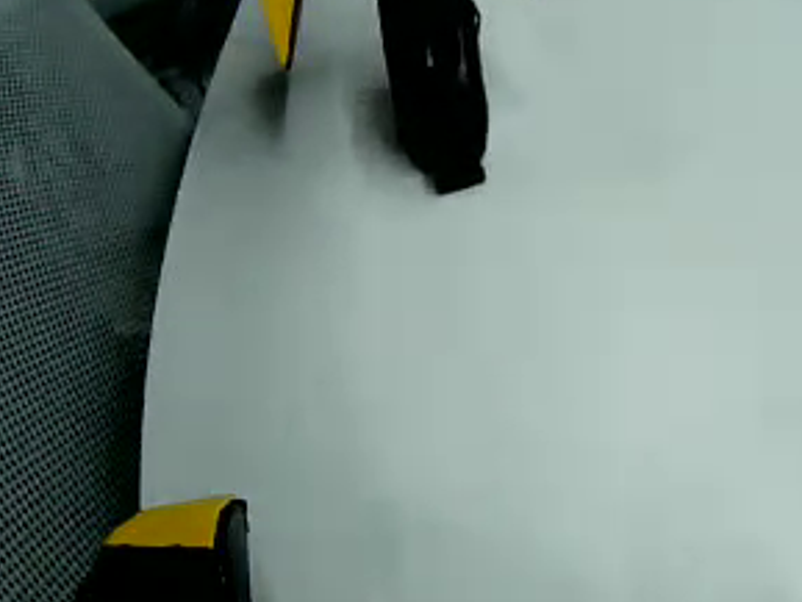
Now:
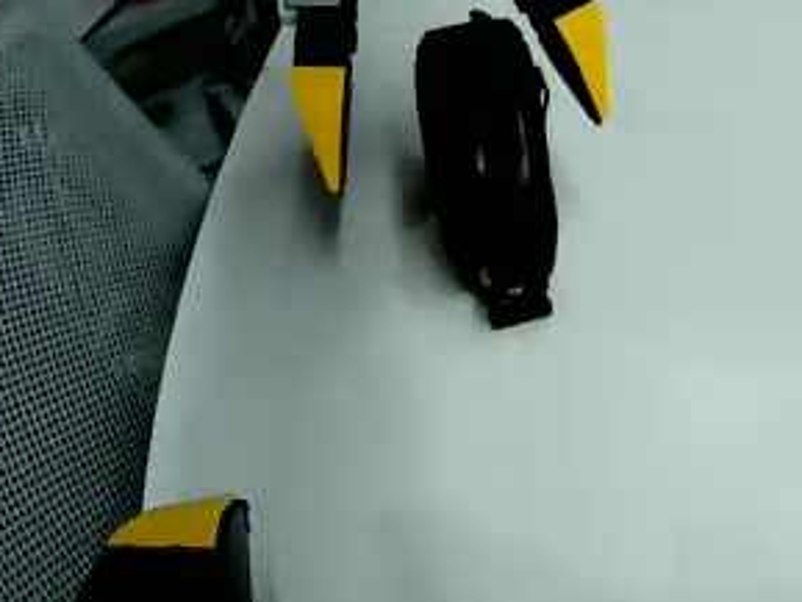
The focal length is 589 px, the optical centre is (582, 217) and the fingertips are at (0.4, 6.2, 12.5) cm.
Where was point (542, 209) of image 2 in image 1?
[477, 107]
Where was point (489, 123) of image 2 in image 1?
[438, 36]
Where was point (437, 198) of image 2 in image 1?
[393, 97]
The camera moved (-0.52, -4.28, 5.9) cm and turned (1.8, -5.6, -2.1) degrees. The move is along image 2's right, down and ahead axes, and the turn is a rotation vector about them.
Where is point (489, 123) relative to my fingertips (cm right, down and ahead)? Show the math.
Same point in image 1: (438, 36)
Lens distortion: too large to triangulate
Depth by eye ≈ 20.7 cm
Right of the camera = (x − centre x) × depth / focal length = (489 − 582) × 20.7 / 589 = -3.3 cm
Down from the camera = (y − centre y) × depth / focal length = (123 − 217) × 20.7 / 589 = -3.3 cm
Offset = (right, down, depth) − fingertips = (-3.3, -3.3, 20.7) − (0.4, 6.2, 12.5) = (-3.7, -9.5, 8.2) cm
Between the fingers? no
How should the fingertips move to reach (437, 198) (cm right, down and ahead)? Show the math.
Same point in image 1: (393, 97)
Lens distortion: small
Corrected for the turn = (393, 97) rotated by (-1.8, 5.6, 2.1) degrees = (460, 113)
Shift in y = 113 − 198 = -85 px
Pixels from centre = 113 − 217 = -104 px
Depth = (focal length × move down − pixels from centre × move ahead) / shift = (589 × (-4.28) − (-104) × 5.9) / (-85) = (-2520.92 − (-613.6)) / (-85) = -1907.32 / (-85) = 22.4 cm
Right of the camera ≈ -5.7 cm
Down from the camera ≈ -0.8 cm
Offset = (right, down, depth) − fingertips = (-5.7, -0.8, 22.4) − (0.4, 6.2, 12.5) = (-6.1, -7.0, 9.9) cm
Between the fingers? no
